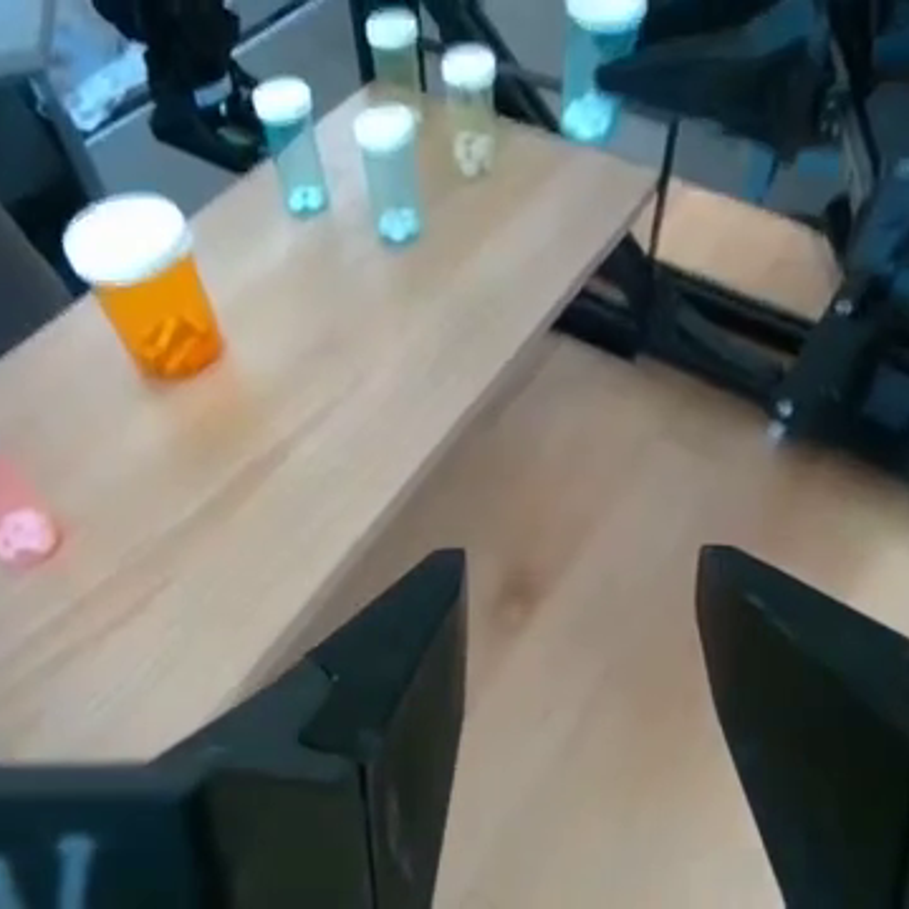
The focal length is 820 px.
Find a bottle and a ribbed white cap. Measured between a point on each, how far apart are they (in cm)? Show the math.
Bottle: at (382, 127), depth ≈ 37.7 cm
Ribbed white cap: at (124, 243), depth ≈ 31.2 cm
Difference across the image ≈ 11.2 cm
Depth difference = 37.7 - 31.2 = 6.5 cm
Total distance = sqrt(difference across the image^2 + depth difference^2) = sqrt(11.2^2 + 6.5^2) = 12.9 cm
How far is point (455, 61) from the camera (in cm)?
40.5
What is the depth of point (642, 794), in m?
0.390
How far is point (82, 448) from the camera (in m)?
0.332
